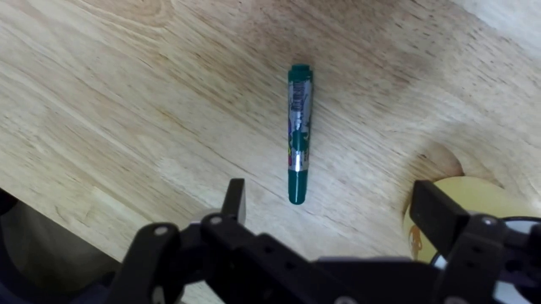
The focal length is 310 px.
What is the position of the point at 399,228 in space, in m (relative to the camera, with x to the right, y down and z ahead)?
(0.114, 0.067, 0.278)

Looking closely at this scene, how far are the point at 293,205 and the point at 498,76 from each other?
19.1 centimetres

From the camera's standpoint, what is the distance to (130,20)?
0.265 metres

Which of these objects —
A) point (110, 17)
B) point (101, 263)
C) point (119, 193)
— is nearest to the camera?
point (110, 17)

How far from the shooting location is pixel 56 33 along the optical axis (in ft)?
0.920

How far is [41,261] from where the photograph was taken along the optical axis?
1.299m

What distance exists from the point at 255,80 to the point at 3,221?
151.5 centimetres

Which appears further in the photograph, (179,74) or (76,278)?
(76,278)

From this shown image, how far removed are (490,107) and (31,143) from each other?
0.423 meters

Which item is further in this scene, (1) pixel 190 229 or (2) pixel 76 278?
(2) pixel 76 278

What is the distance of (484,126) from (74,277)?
5.058ft

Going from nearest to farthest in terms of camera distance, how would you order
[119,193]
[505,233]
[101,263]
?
1. [505,233]
2. [119,193]
3. [101,263]

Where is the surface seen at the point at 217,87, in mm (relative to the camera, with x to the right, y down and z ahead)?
(-48, -58, 269)

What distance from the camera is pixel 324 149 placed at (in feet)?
0.882

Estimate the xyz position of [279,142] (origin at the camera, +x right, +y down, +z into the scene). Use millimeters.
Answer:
(7, -10, 274)

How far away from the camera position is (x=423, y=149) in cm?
25.5

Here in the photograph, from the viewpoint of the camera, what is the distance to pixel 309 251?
30.0 centimetres

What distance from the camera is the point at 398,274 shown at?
0.296 ft

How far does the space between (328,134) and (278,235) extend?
111 millimetres

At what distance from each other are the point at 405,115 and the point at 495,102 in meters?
0.065

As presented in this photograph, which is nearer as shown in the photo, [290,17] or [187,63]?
[290,17]

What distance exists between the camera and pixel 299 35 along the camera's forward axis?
246 mm

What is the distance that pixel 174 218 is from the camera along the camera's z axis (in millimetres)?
316
